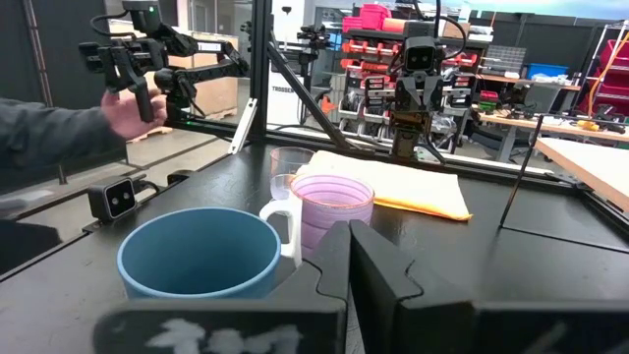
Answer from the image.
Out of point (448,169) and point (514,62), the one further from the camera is point (514,62).
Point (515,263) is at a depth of 0.4 metres.
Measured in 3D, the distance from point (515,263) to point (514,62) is 4.0 metres.
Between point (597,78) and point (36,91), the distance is 5.0 metres.
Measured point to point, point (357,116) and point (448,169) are 1.7 metres apart.
